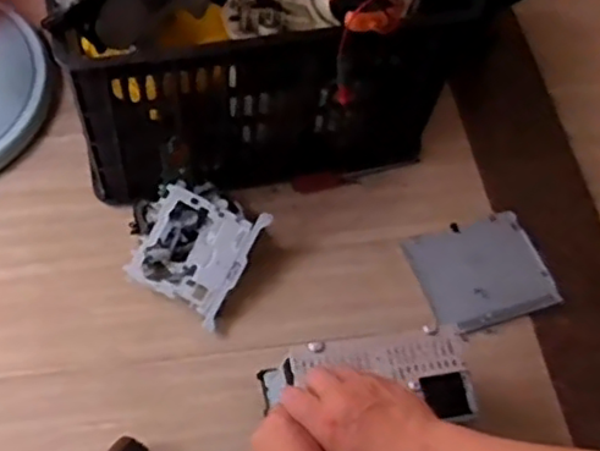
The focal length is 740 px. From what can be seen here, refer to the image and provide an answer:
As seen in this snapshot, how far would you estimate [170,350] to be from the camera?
94.4cm

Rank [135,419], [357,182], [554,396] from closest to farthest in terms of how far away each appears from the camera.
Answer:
[135,419] → [554,396] → [357,182]

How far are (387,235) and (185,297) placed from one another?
0.311 meters

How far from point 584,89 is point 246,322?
67.3 centimetres

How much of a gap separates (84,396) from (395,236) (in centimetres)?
48.5

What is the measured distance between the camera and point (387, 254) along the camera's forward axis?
104.7cm

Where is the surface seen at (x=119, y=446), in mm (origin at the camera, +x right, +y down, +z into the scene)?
(-204, 250, 795)

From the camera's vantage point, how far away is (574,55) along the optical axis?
129.8cm

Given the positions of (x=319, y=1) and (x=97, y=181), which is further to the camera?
(x=97, y=181)

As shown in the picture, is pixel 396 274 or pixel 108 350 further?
pixel 396 274

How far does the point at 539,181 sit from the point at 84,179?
666 millimetres

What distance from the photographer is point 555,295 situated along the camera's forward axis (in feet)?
3.410

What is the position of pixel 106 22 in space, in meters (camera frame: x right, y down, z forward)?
(-0.219, -0.226, 0.841)

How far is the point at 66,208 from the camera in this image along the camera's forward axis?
102.9 cm

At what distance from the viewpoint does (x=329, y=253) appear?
3.422ft

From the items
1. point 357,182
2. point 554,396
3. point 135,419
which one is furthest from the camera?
point 357,182

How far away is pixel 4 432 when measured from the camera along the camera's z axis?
0.842m

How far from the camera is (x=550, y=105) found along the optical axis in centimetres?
123.5

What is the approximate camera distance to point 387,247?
1053mm

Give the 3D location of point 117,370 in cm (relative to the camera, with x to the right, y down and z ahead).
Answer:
(-23.4, 18.6, 91.3)

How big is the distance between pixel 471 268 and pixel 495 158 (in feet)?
0.622

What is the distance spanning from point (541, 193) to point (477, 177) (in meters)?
0.094

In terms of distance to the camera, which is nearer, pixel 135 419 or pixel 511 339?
pixel 135 419
